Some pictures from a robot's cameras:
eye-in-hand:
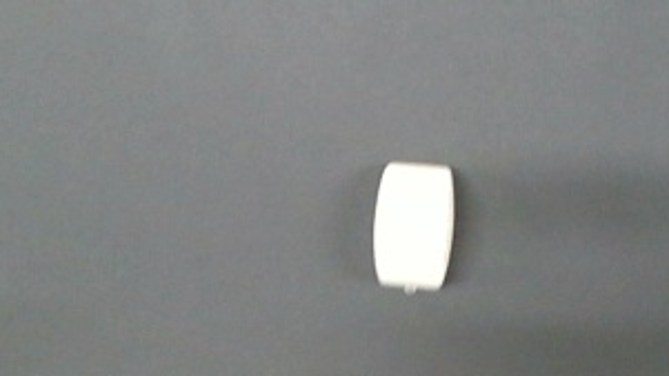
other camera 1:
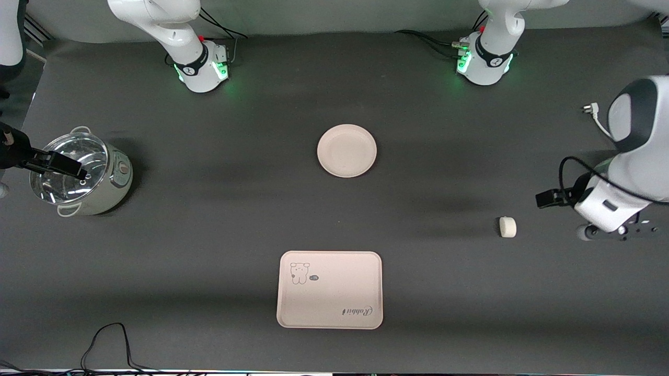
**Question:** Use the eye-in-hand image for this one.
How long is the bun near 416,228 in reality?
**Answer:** 64 mm.

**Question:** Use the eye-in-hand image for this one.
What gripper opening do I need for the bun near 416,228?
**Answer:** 40 mm.

